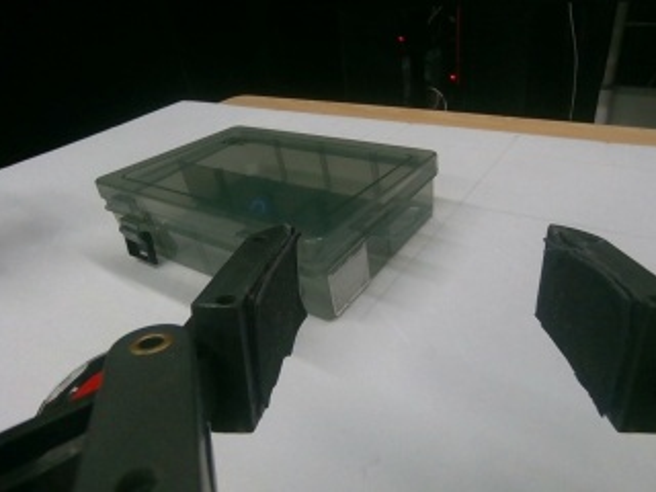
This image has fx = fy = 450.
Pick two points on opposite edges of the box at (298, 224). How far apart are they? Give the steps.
Actual span ≈ 20.5 cm
Edges: (105, 199), (406, 238)
Apparent span = √((406 − 105)² + (238 − 199)²) = 304 px
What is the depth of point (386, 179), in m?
0.268
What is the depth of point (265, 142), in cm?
37.6
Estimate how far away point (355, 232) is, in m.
0.234
